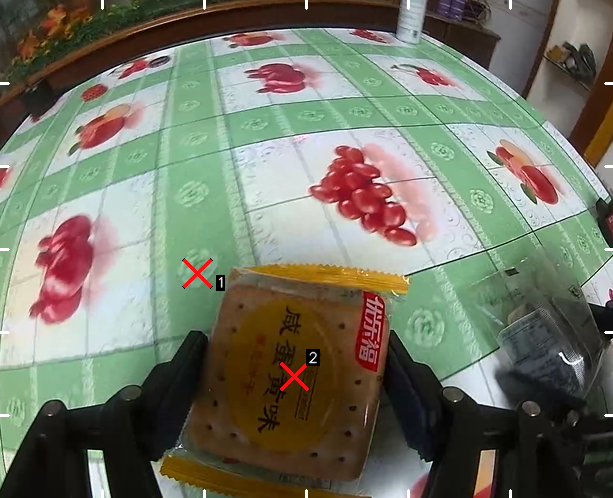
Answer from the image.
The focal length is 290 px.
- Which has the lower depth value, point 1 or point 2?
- Point 2
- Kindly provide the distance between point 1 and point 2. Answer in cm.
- About 8.1 cm
